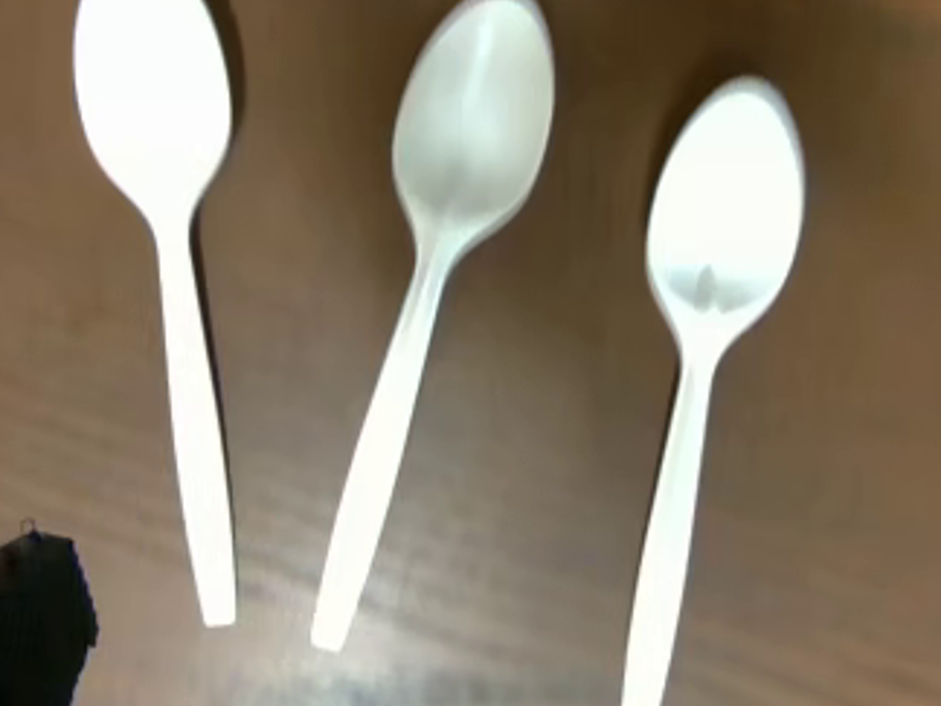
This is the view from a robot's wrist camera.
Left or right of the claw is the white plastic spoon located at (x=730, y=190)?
right
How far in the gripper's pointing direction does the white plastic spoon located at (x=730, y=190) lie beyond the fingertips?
about 149 mm
